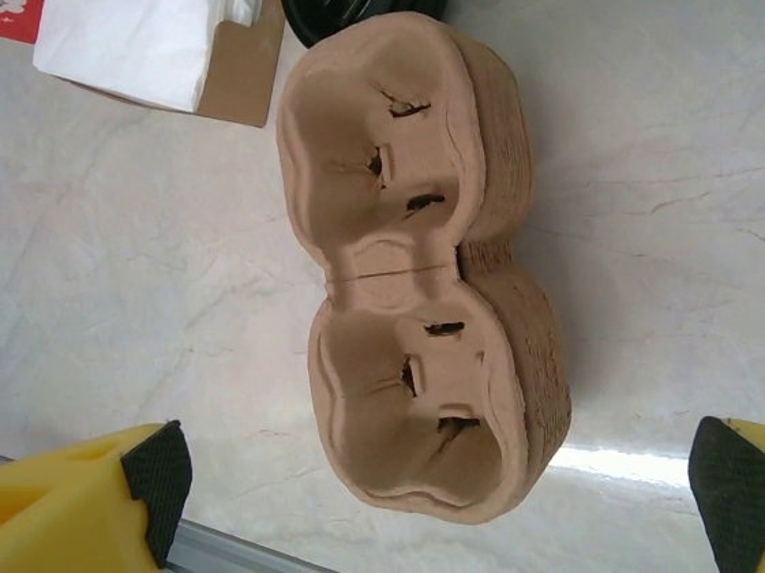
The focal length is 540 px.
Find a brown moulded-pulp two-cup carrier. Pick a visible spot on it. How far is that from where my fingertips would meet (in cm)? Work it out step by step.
Where the fingertips would meet: pixel (438, 449), depth ≈ 9.3 cm
Brown moulded-pulp two-cup carrier: pixel (441, 394), depth ≈ 26.4 cm
Ahead = object depth - fingertip depth = 26.4 - 9.3 = 17.1 cm
Right of the fingertips ≈ 0.4 cm
Down from the fingertips ≈ 3.8 cm
Distance = sqrt(ahead^2 + right^2 + down^2) = sqrt(17.1^2 + 0.4^2 + 3.8^2) = 17.5 cm
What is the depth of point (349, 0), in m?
0.30
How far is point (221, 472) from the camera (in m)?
0.44
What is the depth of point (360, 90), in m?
0.25
